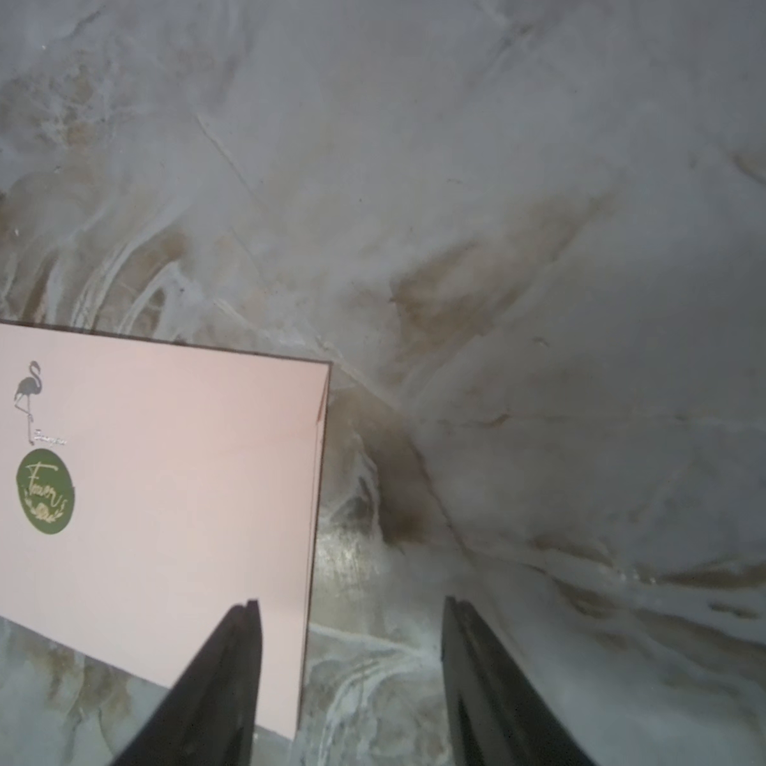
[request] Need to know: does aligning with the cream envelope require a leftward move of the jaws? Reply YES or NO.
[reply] YES.
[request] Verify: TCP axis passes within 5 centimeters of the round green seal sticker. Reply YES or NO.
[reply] NO.
